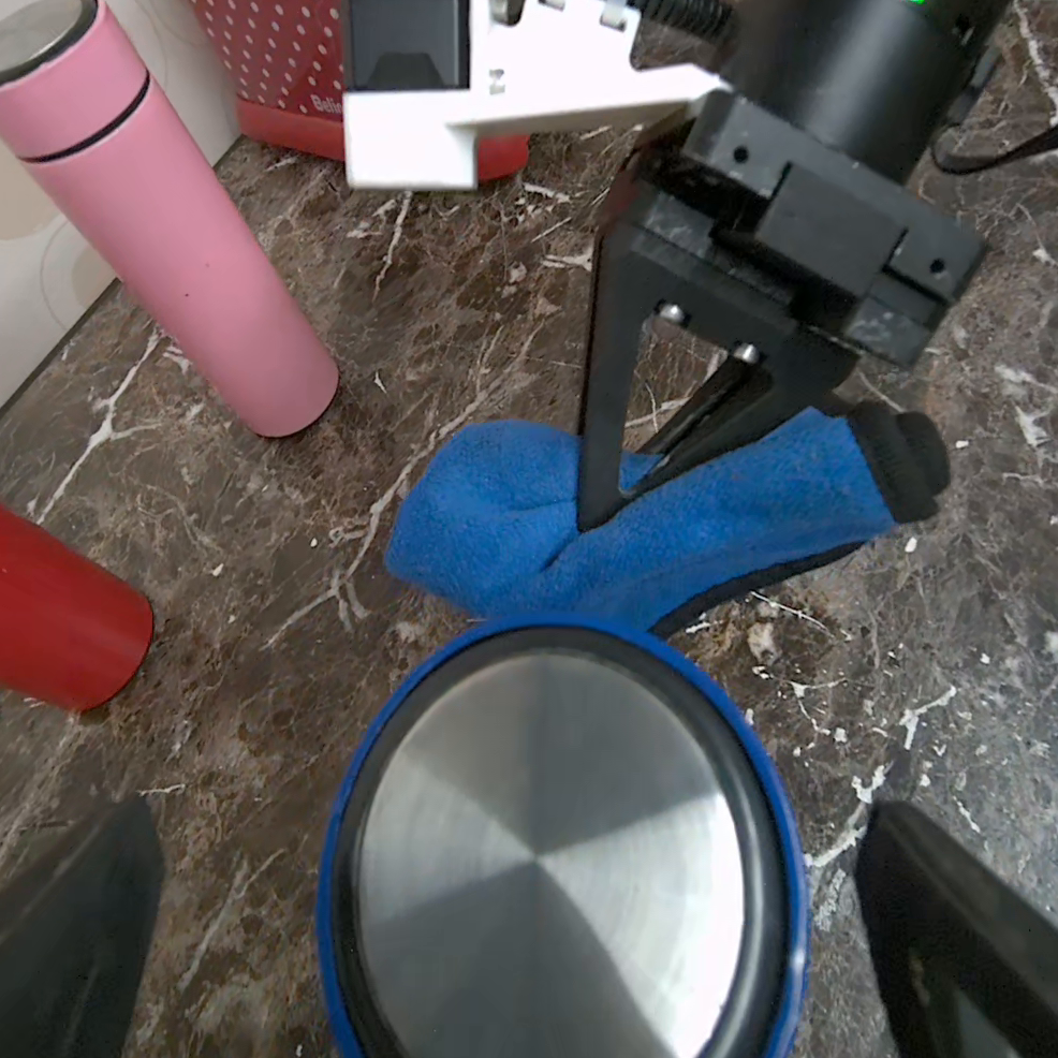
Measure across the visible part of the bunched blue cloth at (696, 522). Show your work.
Physical size: about 13.6 cm
Edges: (391, 537), (934, 512)
Size in the image = sqrt((934 - 391)^2 + (537 - 512)^2) = 544 px
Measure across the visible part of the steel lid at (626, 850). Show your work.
Physical size: about 6.2 cm
Edges: (324, 850), (798, 850)
Size in the image = 798 - 324 = 474 px
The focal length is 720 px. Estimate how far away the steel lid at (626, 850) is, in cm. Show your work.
Depth = focal length * physical size / size in the image = 720 * 6.2 / 474 = 9.4 cm
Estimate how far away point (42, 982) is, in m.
0.069
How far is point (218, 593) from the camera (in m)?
0.391
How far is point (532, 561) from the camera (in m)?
0.198
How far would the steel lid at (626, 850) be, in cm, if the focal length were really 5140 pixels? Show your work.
Depth = focal length * physical size / size in the image = 5140 * 6.2 / 474 = 67.2 cm
